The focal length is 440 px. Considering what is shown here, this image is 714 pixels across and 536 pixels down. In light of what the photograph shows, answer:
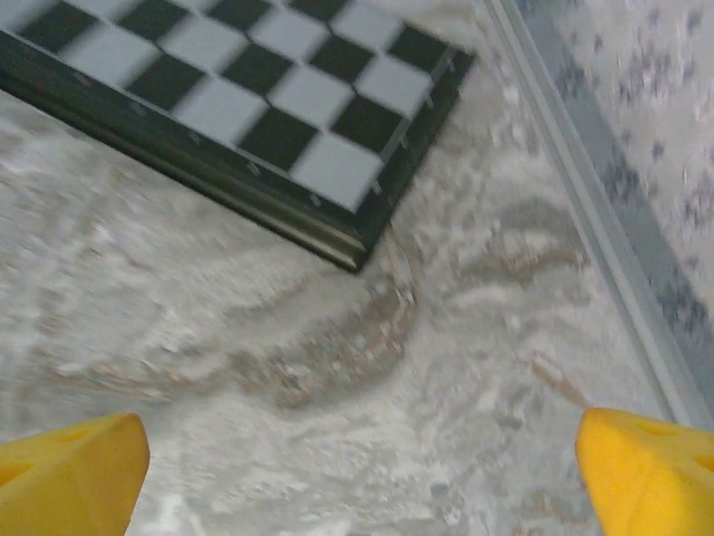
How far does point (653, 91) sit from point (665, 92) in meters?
0.01

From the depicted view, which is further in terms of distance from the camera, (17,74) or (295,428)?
(17,74)

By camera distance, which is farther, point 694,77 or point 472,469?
point 694,77

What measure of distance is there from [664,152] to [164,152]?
358 mm

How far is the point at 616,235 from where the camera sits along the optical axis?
1.059ft

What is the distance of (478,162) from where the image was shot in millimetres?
322

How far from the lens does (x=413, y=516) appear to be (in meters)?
0.22

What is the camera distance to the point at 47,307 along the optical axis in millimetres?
241

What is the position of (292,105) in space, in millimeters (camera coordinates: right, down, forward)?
(-41, -101, 268)

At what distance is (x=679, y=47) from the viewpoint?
12.20 inches

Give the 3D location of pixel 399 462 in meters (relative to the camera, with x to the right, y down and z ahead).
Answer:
(0.022, 0.104, 0.233)

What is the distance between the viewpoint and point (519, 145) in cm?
33.4

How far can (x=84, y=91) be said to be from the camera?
25.3 cm

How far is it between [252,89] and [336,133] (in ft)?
0.20

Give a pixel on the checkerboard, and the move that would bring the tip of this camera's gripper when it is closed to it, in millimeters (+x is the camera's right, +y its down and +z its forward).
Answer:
(278, 123), offset (-49, -123, 168)

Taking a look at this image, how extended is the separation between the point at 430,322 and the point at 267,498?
132 mm

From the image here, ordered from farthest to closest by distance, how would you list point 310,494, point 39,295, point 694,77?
point 694,77 > point 39,295 > point 310,494

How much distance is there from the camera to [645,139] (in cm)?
34.5
